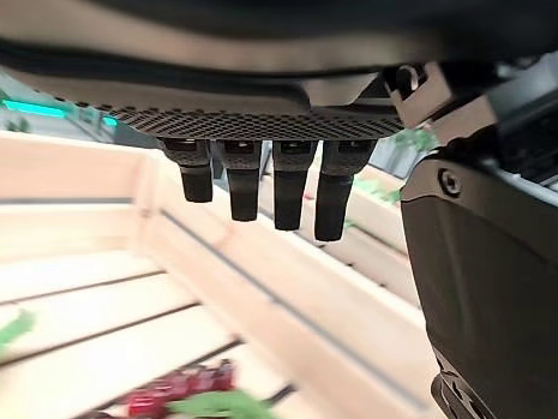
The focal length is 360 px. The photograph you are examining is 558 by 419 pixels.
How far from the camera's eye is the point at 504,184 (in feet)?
0.185

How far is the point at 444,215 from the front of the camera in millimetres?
68

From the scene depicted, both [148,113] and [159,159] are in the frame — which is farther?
[159,159]

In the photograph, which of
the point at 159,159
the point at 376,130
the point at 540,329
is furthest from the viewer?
the point at 159,159

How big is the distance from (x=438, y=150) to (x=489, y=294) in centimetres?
2.7

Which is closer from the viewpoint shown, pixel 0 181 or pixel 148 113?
pixel 148 113

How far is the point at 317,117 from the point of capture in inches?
3.05

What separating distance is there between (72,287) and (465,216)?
345mm

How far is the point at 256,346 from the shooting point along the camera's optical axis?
1.066ft

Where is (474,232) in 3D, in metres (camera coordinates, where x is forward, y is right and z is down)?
(0.063, 0.033, 0.004)

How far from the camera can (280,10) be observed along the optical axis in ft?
0.148

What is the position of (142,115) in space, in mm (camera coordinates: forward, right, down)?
(71, -26, -18)

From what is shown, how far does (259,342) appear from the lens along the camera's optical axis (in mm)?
327

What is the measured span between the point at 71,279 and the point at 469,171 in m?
0.359

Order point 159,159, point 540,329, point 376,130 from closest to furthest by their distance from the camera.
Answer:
1. point 540,329
2. point 376,130
3. point 159,159

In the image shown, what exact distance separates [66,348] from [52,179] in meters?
0.168

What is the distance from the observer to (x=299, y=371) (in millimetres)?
303

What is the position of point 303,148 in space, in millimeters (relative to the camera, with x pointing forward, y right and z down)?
(121, 8, -20)

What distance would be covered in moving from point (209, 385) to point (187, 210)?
208mm

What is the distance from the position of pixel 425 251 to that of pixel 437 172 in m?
0.018

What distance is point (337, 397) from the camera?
283 mm

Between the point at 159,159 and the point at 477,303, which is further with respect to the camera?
the point at 159,159

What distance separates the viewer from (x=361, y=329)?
0.907 ft
